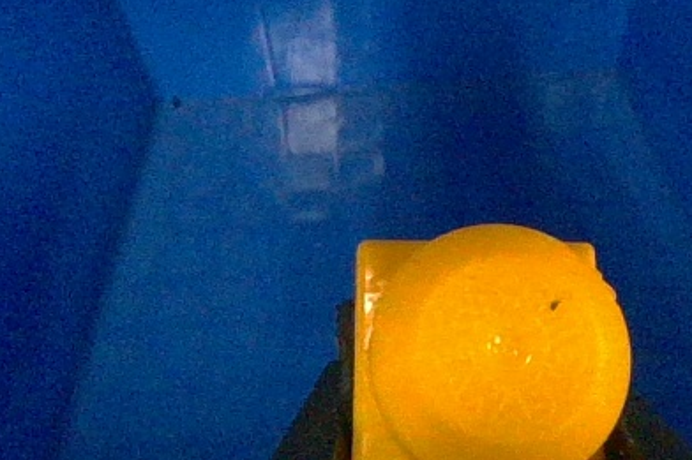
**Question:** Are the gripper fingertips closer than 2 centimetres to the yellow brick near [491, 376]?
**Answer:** no

